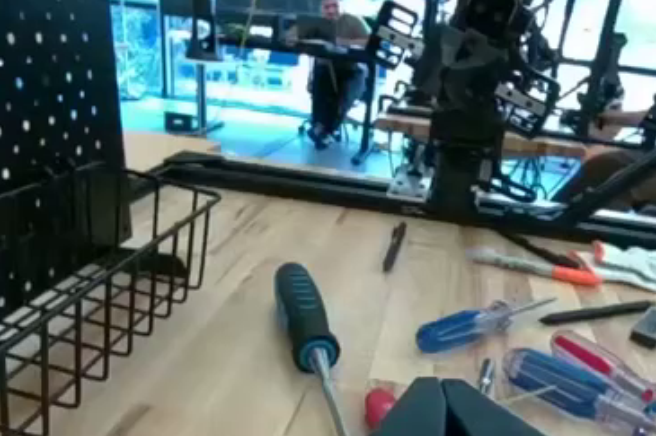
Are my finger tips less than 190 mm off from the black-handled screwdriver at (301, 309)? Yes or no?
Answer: No
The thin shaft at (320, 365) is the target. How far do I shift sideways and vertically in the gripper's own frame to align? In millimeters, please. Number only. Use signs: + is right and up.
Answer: (-49, -95)
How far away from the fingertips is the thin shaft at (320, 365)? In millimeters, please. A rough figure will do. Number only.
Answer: 240
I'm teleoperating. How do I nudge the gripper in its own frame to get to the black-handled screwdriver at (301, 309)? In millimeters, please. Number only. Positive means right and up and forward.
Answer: (-65, -75, 254)
